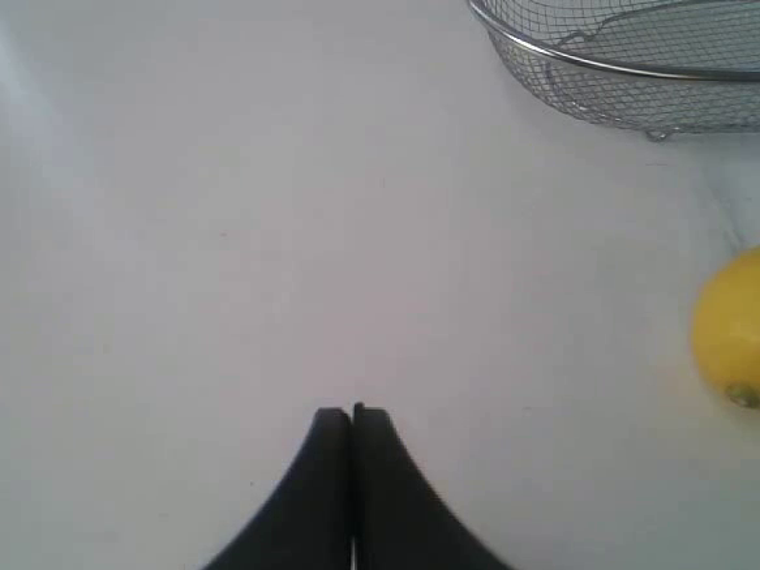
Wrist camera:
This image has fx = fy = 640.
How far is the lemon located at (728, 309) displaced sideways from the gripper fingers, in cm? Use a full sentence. For the fingers to line up with the lemon located at (728, 309), the hand should shift 12.2 cm to the right.
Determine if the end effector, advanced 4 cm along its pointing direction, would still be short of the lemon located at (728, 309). yes
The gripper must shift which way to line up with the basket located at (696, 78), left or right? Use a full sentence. In the photo, the basket located at (696, 78) is found to the right of the gripper.
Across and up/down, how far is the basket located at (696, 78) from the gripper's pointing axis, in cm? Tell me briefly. Go 14.0 cm to the right and 5.8 cm up.
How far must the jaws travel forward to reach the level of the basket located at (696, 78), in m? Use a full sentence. Ignoring sideways offset, the basket located at (696, 78) is ahead of the fingertips along the approach axis by 0.170 m.
